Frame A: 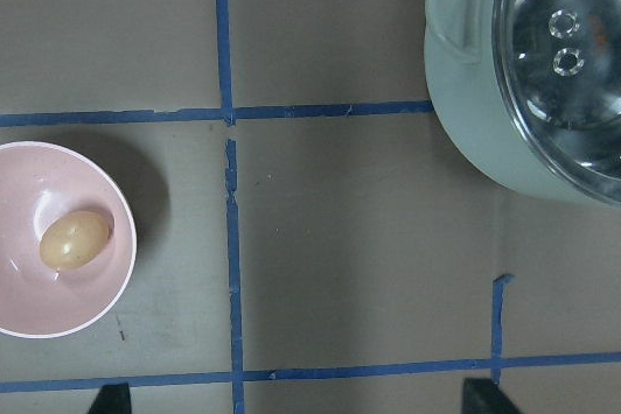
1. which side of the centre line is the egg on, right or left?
left
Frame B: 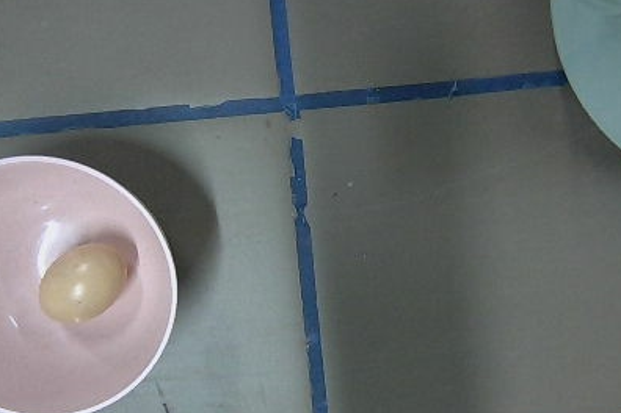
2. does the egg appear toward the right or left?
left
